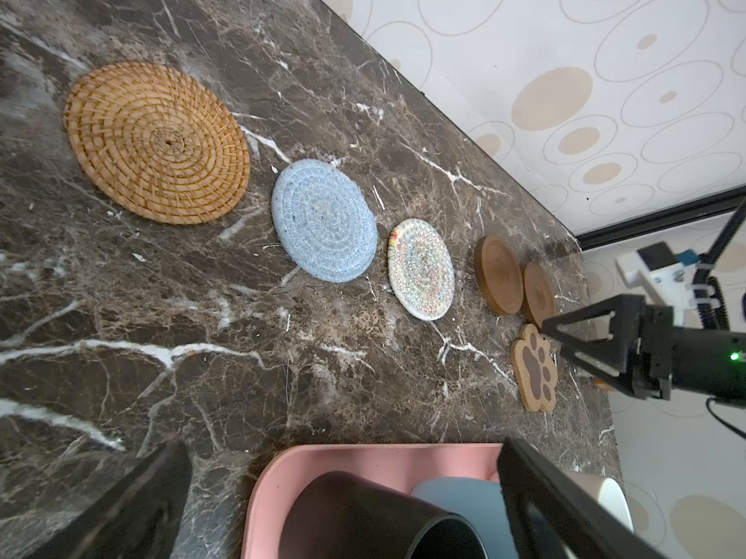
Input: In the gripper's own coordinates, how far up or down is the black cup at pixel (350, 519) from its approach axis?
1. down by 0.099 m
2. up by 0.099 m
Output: 1
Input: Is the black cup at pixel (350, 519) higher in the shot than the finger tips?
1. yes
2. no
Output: 2
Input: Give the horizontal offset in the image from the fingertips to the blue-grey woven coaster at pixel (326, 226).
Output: Left by 0.013 m.
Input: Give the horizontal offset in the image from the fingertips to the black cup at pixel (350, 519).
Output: Right by 0.004 m.
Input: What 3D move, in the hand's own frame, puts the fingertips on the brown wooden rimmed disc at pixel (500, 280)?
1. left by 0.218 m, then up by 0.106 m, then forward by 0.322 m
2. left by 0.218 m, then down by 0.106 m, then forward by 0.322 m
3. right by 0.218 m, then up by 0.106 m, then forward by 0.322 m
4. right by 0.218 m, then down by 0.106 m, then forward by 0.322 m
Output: 4
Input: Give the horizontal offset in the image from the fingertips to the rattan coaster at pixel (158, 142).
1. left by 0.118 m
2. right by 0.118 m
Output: 1
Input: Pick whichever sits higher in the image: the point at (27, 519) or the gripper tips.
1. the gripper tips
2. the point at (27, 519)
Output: 1
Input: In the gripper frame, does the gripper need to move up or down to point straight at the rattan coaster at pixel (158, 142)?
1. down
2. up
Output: 2
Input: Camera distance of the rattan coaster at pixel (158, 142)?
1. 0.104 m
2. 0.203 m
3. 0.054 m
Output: 2
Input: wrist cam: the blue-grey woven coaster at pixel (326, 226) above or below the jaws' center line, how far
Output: Up by 0.005 m.
